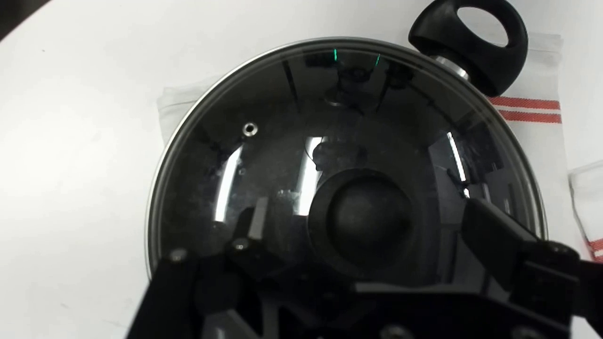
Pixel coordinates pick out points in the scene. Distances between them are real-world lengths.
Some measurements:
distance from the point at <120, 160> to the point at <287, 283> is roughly 29.3 centimetres
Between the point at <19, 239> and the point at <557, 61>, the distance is 56.4 centimetres.
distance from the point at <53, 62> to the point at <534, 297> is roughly 41.1 centimetres
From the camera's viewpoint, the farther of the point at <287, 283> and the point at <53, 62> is the point at <53, 62>.
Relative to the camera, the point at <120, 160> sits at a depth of 32.7 centimetres.
